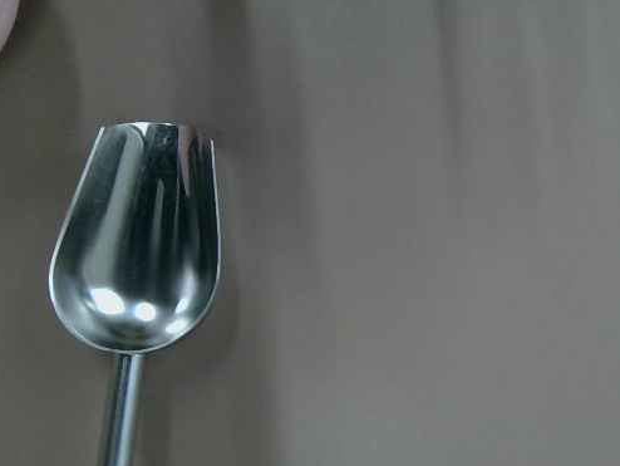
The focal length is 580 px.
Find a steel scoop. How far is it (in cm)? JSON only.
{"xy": [136, 263], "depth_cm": 35.0}
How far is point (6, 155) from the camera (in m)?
0.375
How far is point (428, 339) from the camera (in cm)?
38.8
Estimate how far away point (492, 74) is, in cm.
38.6
